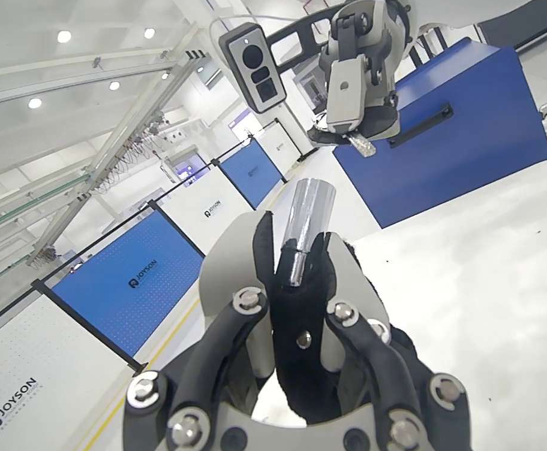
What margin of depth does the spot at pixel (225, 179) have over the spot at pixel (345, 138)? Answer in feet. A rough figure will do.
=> 15ft
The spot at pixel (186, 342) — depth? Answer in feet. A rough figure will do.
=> 9ft
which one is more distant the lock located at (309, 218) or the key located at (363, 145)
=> the key
